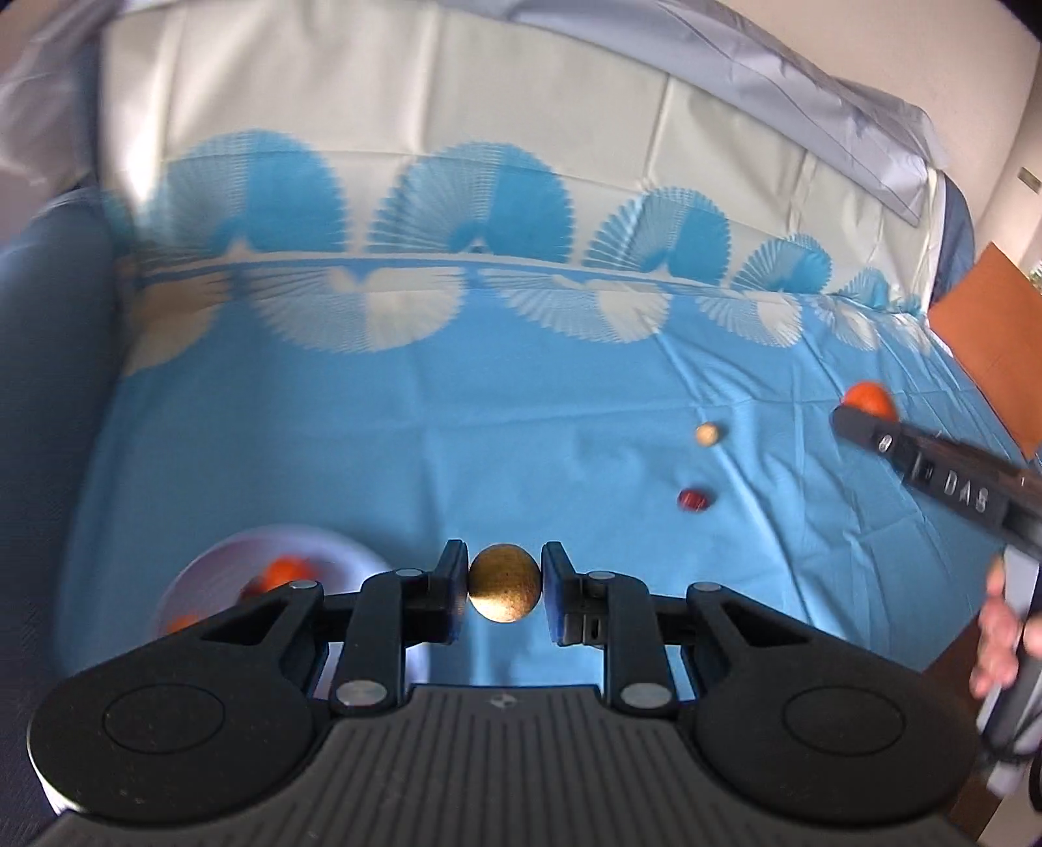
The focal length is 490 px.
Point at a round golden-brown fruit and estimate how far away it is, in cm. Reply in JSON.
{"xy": [505, 584], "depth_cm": 12.9}
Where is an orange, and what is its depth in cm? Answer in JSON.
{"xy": [871, 398], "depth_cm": 20.4}
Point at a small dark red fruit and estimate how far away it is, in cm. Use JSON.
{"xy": [695, 500], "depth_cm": 42.8}
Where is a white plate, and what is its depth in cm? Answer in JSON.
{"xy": [214, 574], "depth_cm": 29.2}
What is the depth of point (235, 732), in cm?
4.7
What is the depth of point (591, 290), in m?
0.631
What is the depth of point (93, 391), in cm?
34.7
